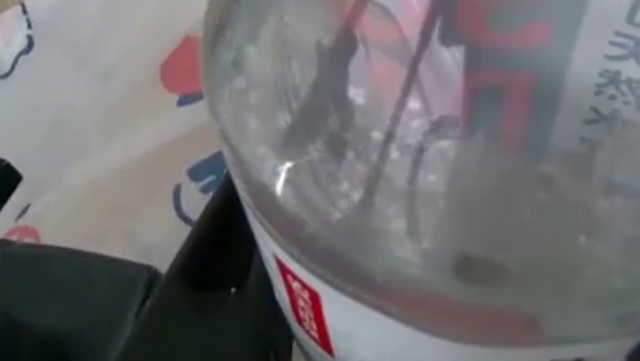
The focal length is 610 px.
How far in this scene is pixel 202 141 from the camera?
20.7 cm

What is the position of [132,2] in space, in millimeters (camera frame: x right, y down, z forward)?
(-61, -59, 201)

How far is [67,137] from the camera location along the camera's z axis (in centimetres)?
19.1

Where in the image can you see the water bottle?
(552, 121)

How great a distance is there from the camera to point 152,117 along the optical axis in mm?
199

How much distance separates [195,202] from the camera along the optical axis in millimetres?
200

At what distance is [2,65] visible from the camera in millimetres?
171

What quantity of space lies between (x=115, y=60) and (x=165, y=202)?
0.154 feet

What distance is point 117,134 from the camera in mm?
195

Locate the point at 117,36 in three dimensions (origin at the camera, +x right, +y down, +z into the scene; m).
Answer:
(-0.063, -0.046, 0.195)

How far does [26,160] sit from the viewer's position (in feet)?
0.61

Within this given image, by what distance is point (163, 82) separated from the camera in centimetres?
20.3

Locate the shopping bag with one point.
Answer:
(52,121)

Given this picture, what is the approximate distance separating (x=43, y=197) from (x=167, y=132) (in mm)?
41
